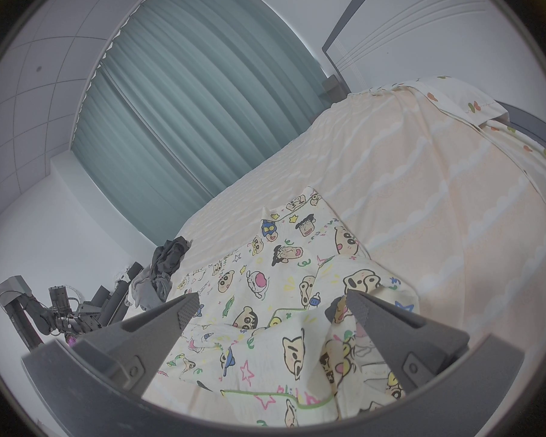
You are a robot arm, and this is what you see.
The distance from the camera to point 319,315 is eleven centimetres.
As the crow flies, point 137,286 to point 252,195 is ninety-one centimetres.
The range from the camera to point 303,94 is one hundred eighteen centimetres.
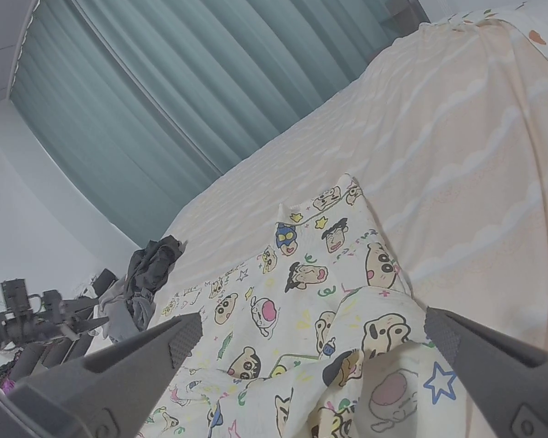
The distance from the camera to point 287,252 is thirty-four centimetres.
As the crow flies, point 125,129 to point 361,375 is two hundred twenty-two centimetres.
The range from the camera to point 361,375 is thirteen centimetres.
